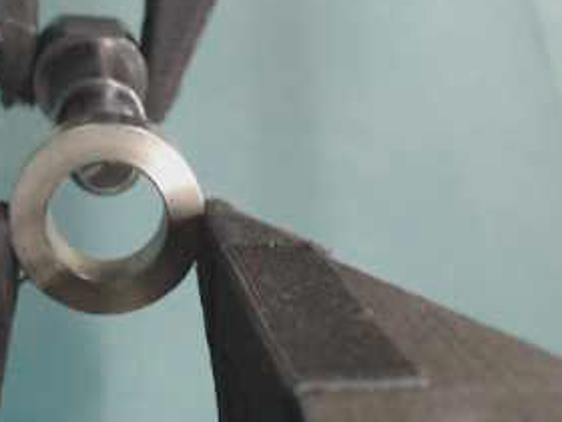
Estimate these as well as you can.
<question>camera to the washer near <107, 220> distance pls
Measure in centimetres.</question>
<answer>About 32.2 cm.</answer>
<question>Need to know the nearer one: point <143, 71> or point <546, 266>.</question>
<answer>Point <143, 71>.</answer>
<question>Which of point <364, 139> and point <169, 410> is at the greater distance from the camera?</question>
<answer>Point <364, 139>.</answer>
<question>For this image, determine the depth of point <133, 294>. Measure in centimetres.</question>
<answer>About 16.1 cm.</answer>
<question>What's the camera depth reading for point <1, 141>, in centimetres?</question>
<answer>About 32.5 cm.</answer>
